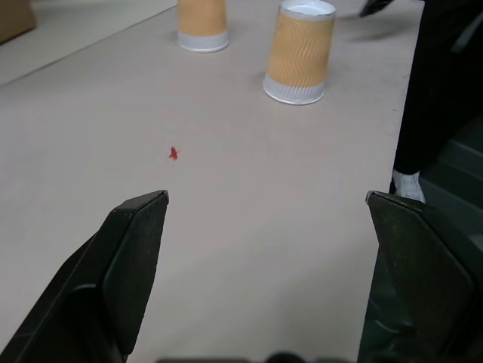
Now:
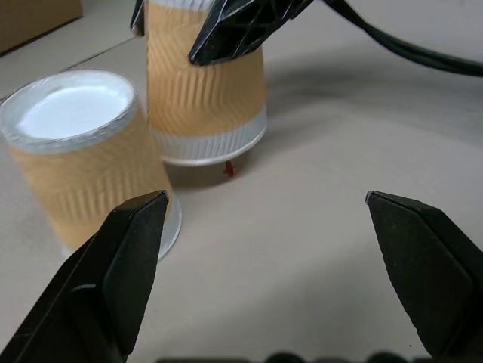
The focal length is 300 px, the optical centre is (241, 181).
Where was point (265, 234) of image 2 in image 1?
[202, 204]
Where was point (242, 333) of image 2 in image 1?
[179, 278]
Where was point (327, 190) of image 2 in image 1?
[257, 167]
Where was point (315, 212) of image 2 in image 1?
[246, 185]
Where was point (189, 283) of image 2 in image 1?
hidden
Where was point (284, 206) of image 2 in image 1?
[220, 181]
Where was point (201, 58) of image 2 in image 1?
moved
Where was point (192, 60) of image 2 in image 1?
moved
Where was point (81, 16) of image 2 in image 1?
[37, 24]
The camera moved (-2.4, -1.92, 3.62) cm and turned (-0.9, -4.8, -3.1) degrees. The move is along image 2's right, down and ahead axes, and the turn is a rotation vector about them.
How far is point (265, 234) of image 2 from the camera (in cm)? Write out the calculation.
In image 1: (202, 204)
Lens distortion: small
With the camera's turn undone = (202, 204) rotated by (0.9, 4.8, 3.1) degrees = (226, 198)
Disparity in x = 226 - 265 = -39 px
Pixels from centre = 226 - 241 = -15 px
Depth = (focal length * move right - pixels from centre * move ahead) / disparity = (300 * (-2.4) - (-15) * 3.62) / (-39) = (-720 - (-54.3)) / (-39) = -665.7 / (-39) = 17.1 cm
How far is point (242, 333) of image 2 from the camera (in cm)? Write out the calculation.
In image 1: (179, 278)
Lens distortion: small
With the camera's turn undone = (179, 278) rotated by (0.9, 4.8, 3.1) degrees = (200, 269)
Disparity in y = 269 - 333 = -64 px
Pixels from centre = 269 - 181 = 88 px
Depth = (focal length * move down - pixels from centre * move ahead) / disparity = (300 * (-1.92) - 88 * 3.62) / (-64) = (-576 - 318.56) / (-64) = -894.56 / (-64) = 14.0 cm
